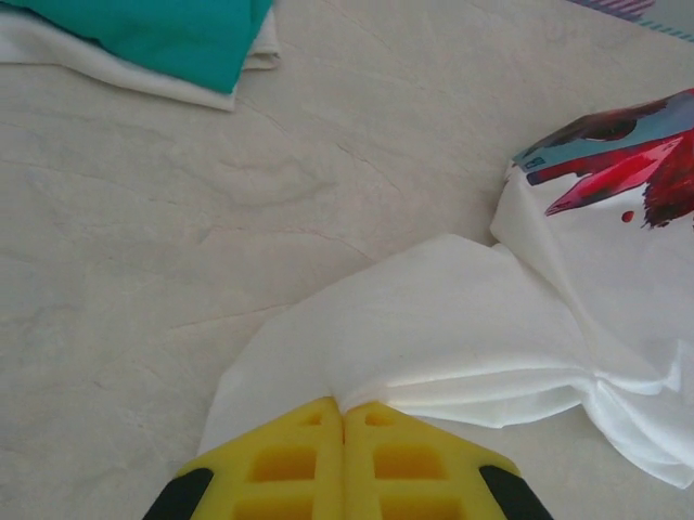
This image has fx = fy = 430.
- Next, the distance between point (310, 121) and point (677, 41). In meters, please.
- 0.391 meters.
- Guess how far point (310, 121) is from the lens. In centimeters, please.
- 27.2 centimeters.
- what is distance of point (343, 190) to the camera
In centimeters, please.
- 26.2 centimeters.
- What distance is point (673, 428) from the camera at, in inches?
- 7.9 inches.
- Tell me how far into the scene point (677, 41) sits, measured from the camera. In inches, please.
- 16.1 inches.
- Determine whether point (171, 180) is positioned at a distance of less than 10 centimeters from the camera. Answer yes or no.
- No.
